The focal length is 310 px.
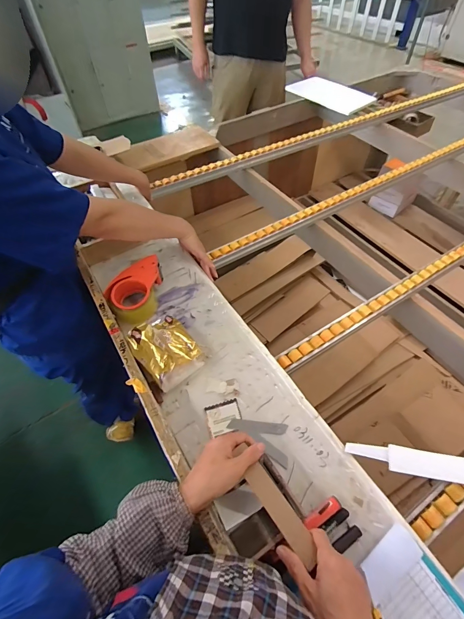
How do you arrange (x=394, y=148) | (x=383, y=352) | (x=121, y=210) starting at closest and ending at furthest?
(x=121, y=210) → (x=383, y=352) → (x=394, y=148)

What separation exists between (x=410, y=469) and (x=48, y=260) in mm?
762

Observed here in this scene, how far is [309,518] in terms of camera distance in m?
0.453

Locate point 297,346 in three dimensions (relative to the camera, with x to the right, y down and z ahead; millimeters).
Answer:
(147, 82, 681)

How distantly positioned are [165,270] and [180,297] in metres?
0.094

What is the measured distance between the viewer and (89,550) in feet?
1.167

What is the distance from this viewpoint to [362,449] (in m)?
0.510

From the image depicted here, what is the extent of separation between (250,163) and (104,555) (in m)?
1.172

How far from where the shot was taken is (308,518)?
452mm

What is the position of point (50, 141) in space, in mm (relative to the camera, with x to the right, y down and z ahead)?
(-404, -375, 704)

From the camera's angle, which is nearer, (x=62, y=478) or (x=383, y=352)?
(x=383, y=352)

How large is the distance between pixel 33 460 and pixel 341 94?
2.285m

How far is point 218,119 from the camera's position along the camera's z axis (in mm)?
1703

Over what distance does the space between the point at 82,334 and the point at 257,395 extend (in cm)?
48.9

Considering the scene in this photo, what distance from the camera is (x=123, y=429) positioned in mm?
1256

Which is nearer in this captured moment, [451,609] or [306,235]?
[451,609]

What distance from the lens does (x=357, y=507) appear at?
46.3 cm

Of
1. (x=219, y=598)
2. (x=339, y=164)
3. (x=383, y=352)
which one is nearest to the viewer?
(x=219, y=598)

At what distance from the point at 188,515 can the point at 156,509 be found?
0.041m

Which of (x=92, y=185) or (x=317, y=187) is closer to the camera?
(x=92, y=185)

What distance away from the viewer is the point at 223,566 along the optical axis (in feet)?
0.993

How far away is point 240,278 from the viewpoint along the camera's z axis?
145.9 centimetres

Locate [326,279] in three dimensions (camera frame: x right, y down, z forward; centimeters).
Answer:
(47.7, -14.8, 152.7)
